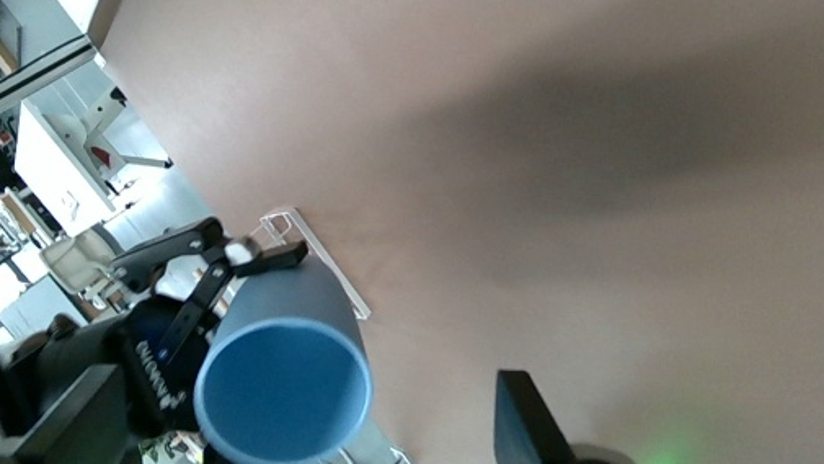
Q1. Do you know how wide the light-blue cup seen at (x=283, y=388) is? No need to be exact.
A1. Around 3 in

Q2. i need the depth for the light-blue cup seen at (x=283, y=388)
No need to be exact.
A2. Around 13 in

